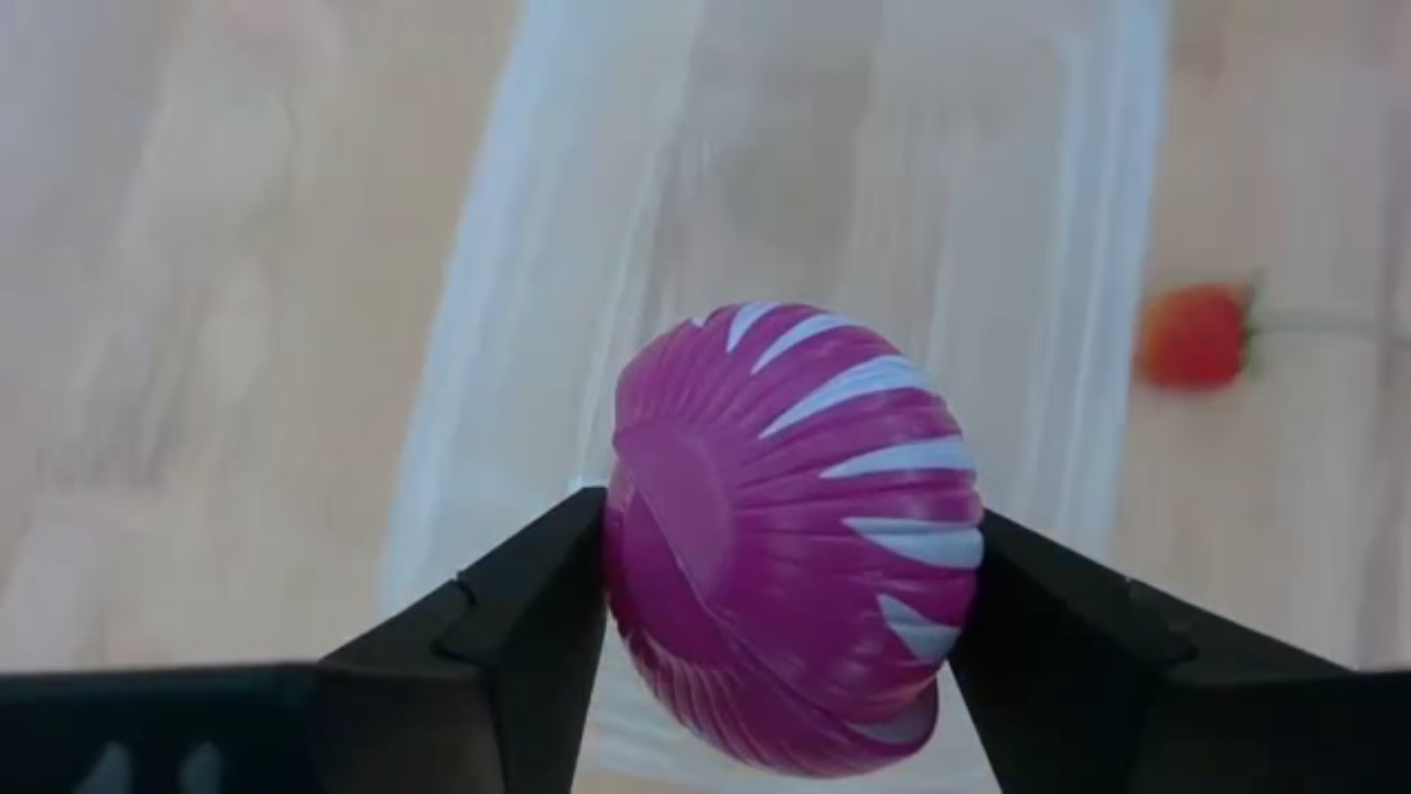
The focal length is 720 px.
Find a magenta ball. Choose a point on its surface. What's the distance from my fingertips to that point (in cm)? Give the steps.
Where the fingertips would meet: pixel (777, 528), depth: about 11.0 cm
Magenta ball: pixel (796, 543), depth: about 7.5 cm
Forward = object depth - fingertip depth = 7.5 - 11.0 = -3.5 cm
Right of the fingertips: about -0.1 cm
Down from the fingertips: about -0.4 cm
Straight-line distance = sqrt(forward^2 + right^2 + down^2) = sqrt((-3.5)^2 + (-0.1)^2 + (-0.4)^2) = 3.5 cm
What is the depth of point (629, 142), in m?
0.183
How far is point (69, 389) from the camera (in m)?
0.177
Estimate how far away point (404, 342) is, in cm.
17.8
